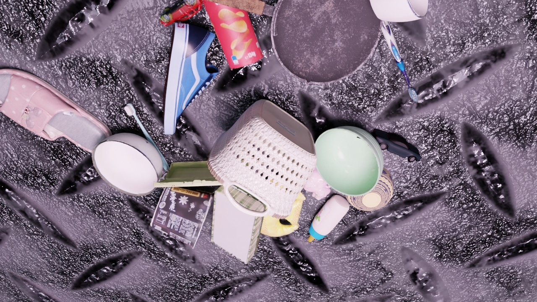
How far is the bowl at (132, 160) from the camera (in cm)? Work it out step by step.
Edges: (93, 164), (163, 164)
True size ≈ 15.4 cm
Size in pixels = 163 - 93 = 70 px
Focal length ≈ 380 px
Distance = focal length · true size / size in pixels = 380 · 15.4 / 70 = 83.6 cm
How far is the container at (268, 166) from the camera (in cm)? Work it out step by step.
Edges: (293, 117), (233, 205)
True size ≈ 20.4 cm
Size in pixels = √((293 - 233)² + (205 - 117)²) = 107 px
Distance = focal length · true size / size in pixels = 380 · 20.4 / 107 = 72.4 cm
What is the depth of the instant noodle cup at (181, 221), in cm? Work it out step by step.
Edges: (197, 190), (178, 240)
True size ≈ 12.1 cm
Size in pixels = √((197 - 178)² + (240 - 190)²) = 53 px
Distance = focal length · true size / size in pixels = 380 · 12.1 / 53 = 86.8 cm
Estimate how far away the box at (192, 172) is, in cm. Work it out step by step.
Edges: (153, 186), (222, 184)
True size ≈ 14.8 cm
Size in pixels = √((222 - 153)² + (186 - 184)²) = 69 px
Distance = focal length · true size / size in pixels = 380 · 14.8 / 69 = 81.5 cm
